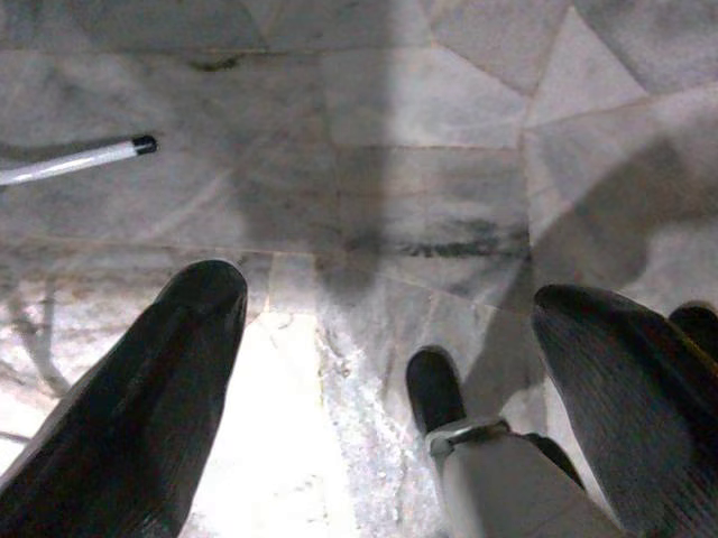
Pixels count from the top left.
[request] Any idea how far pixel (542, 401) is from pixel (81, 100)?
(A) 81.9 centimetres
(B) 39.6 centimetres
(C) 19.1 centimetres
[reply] (A) 81.9 centimetres
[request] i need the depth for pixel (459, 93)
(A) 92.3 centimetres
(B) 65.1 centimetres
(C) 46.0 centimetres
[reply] (B) 65.1 centimetres
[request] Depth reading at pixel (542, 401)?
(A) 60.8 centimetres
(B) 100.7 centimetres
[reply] (A) 60.8 centimetres
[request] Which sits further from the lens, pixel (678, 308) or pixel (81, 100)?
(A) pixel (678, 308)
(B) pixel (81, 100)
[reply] (B) pixel (81, 100)
